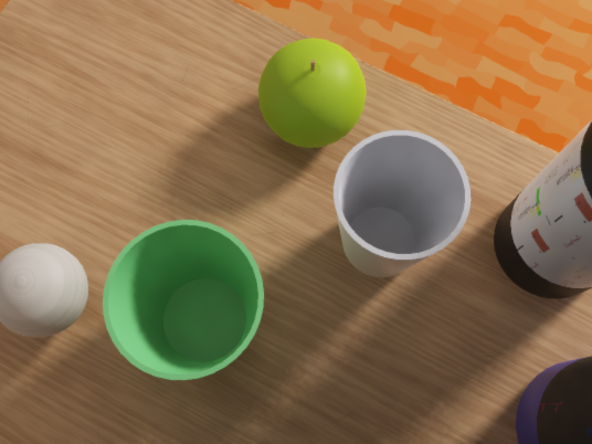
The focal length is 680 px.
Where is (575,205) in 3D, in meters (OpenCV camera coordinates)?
(0.137, -0.008, 0.339)

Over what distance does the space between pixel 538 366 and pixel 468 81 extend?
0.952 metres

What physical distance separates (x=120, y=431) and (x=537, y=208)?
291 millimetres

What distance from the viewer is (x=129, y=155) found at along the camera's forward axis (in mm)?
491

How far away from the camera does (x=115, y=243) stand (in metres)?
0.473

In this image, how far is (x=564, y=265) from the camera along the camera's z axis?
39.0 cm

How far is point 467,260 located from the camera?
1.537 ft

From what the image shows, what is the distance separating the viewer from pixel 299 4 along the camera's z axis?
136.0cm

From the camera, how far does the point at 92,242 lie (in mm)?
473

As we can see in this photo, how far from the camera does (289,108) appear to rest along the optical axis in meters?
0.437

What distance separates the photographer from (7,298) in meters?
0.405

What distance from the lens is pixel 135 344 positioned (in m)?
0.384

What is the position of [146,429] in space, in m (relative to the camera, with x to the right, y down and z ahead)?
(-0.097, 0.134, 0.439)

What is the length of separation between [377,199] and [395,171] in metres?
0.042

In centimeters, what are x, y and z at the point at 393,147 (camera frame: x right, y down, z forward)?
(5.6, -4.3, 39.5)
